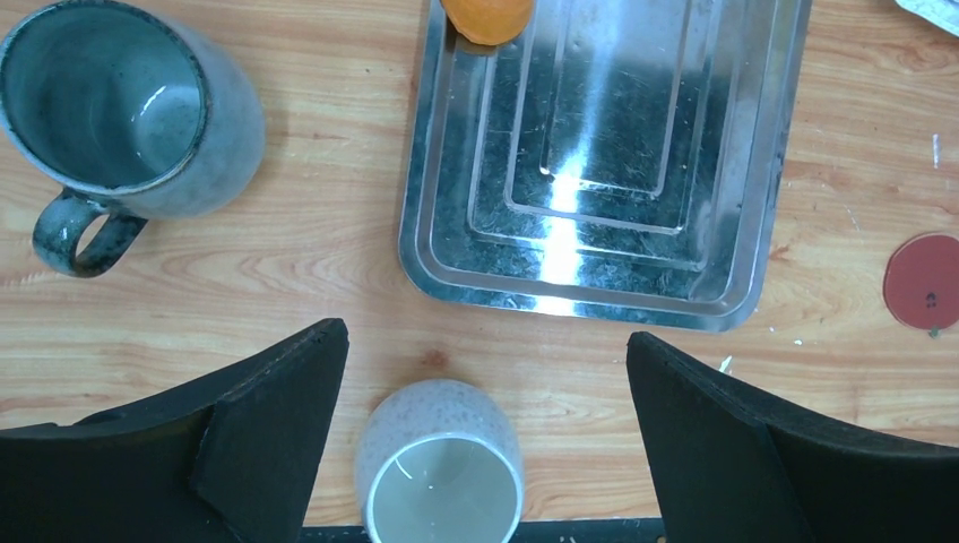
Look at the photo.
In a coordinate system for this image where y increases upward, would the mug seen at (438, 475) get a lower y value than the red disc?

yes

Is the red disc's pixel x-coordinate less than half the image width?

no

If motion from the red disc's position to the mug's position continued one more equal step, would it end up to the left or right of the mug?

left

